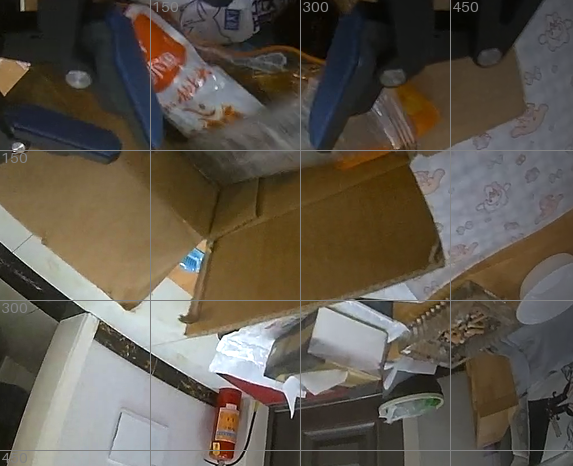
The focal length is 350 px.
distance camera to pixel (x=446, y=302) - 43.5 cm.
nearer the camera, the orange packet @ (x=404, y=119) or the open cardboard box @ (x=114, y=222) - The orange packet.
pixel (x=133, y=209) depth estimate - 18.2 cm.
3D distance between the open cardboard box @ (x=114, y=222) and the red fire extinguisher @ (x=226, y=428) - 189.1 cm.
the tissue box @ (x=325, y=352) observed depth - 35.7 cm.
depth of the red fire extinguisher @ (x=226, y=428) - 170.0 cm.
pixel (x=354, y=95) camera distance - 8.8 cm.
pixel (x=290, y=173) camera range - 22.0 cm.
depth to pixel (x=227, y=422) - 173.2 cm.
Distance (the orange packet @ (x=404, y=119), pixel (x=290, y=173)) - 9.0 cm.
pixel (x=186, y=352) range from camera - 160.4 cm.
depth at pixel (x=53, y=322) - 147.9 cm.
